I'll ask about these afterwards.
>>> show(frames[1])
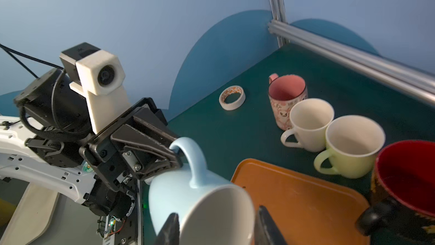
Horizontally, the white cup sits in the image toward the right.
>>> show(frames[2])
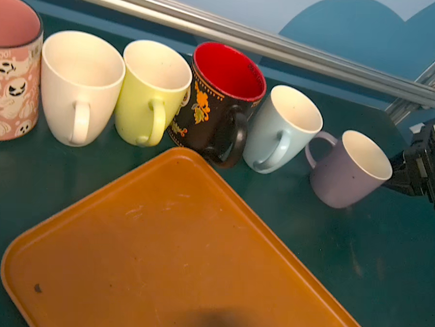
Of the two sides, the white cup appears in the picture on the left.
